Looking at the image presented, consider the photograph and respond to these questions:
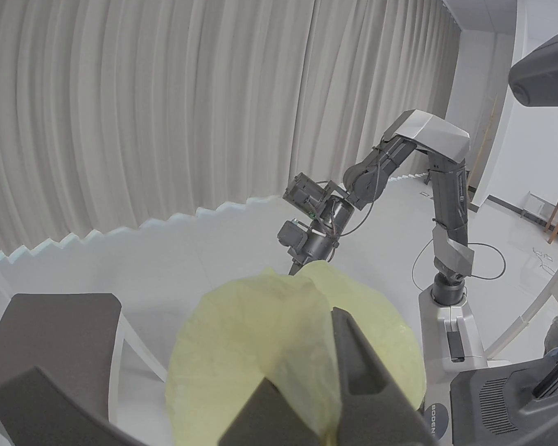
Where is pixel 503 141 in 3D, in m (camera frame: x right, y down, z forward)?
(2.978, -1.057, 1.716)

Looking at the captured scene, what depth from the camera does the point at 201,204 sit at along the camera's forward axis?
155.4 centimetres

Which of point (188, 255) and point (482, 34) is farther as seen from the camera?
point (482, 34)

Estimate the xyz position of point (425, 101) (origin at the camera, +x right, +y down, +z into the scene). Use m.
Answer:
(1.960, -1.678, 2.174)

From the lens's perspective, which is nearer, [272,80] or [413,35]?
[272,80]

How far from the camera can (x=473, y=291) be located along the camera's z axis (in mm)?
986

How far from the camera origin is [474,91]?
83.02 inches

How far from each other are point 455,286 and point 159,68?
5.340ft

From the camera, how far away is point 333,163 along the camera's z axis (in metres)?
1.959

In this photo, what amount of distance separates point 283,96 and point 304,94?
190mm

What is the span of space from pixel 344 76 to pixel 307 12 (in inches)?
25.43

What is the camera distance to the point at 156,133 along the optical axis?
1.142 m

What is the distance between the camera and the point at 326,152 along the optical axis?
72.73 inches

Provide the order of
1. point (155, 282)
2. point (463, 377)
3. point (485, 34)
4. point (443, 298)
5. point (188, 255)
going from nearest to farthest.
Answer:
point (463, 377) < point (443, 298) < point (155, 282) < point (188, 255) < point (485, 34)

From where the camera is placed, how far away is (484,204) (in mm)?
2235

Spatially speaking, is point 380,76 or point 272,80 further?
point 380,76

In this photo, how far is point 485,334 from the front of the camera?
72.6cm

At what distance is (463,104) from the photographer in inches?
92.14

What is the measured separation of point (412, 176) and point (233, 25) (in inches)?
124.24

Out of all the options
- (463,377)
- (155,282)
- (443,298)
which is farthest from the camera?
(155,282)

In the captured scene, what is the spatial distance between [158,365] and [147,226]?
3.404ft

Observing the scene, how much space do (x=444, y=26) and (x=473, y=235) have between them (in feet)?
9.885

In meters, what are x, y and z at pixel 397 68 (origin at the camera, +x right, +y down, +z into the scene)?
(1.245, -1.718, 1.726)
